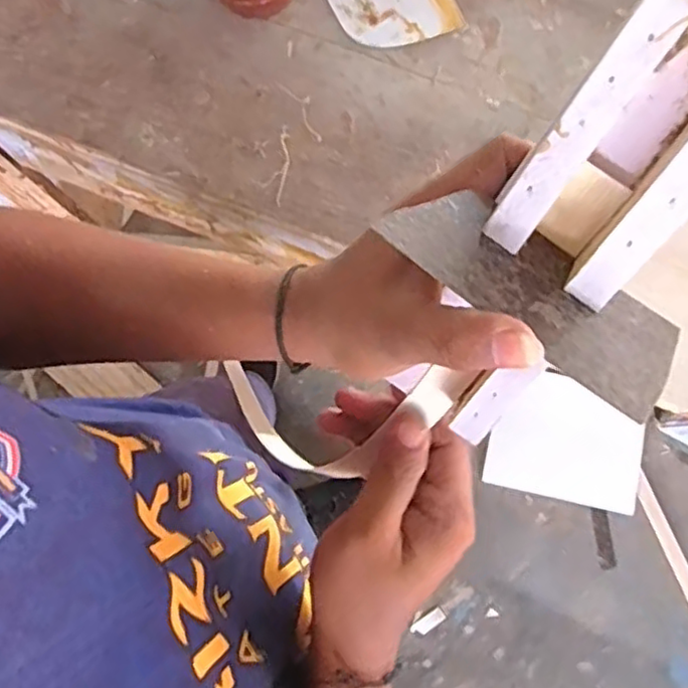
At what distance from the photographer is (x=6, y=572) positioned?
0.214m

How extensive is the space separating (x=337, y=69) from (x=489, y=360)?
510mm

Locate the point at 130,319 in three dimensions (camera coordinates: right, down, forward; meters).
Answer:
(-0.102, -0.013, 0.334)

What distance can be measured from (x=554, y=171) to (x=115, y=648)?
0.716 feet

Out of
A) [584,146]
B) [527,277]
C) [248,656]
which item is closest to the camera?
[584,146]

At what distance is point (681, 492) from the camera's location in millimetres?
1355

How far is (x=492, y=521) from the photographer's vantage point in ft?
4.490

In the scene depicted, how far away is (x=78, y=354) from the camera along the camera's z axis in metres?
0.362

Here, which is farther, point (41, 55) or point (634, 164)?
point (41, 55)

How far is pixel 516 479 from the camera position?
4.486 feet

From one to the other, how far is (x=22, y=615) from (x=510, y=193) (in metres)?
0.204

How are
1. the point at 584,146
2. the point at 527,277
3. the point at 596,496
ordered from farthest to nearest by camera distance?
the point at 596,496 > the point at 527,277 > the point at 584,146

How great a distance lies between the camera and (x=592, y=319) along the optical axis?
0.799 feet

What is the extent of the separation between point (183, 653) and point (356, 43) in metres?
0.573

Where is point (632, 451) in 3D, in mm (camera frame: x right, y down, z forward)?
(589, 215, 1357)

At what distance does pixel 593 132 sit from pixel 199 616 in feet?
0.816

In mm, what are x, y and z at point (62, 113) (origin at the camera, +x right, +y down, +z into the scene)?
(-271, -226, 654)

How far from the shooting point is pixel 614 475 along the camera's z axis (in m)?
1.350

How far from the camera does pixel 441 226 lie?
0.789ft

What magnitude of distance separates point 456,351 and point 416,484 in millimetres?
109

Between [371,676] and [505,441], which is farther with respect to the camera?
[505,441]

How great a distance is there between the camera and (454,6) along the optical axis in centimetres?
66.4

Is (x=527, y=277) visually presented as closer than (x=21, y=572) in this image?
No
